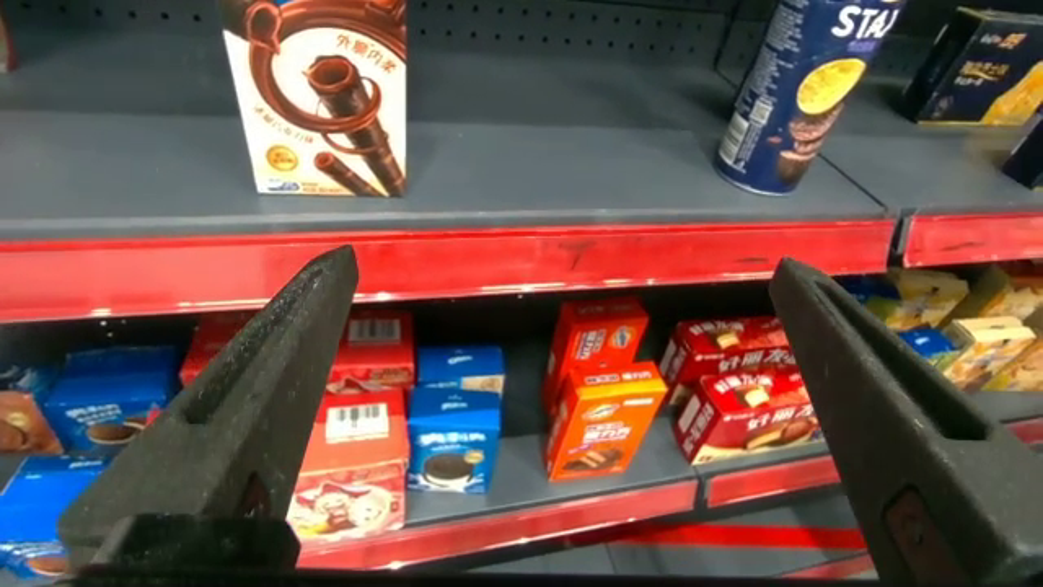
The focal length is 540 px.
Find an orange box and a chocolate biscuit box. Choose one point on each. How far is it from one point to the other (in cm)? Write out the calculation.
Orange box: pixel (603, 408), depth ≈ 57.9 cm
Chocolate biscuit box: pixel (318, 98), depth ≈ 27.4 cm
Offset across the image ≈ 29.4 cm
Depth offset = 57.9 − 27.4 = 30.5 cm
Total distance = √(offset across the image² + depth offset²) = √(29.4² + 30.5²) = 42.4 cm
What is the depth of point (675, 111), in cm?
49.2
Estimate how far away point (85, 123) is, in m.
0.333
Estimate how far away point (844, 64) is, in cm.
33.9
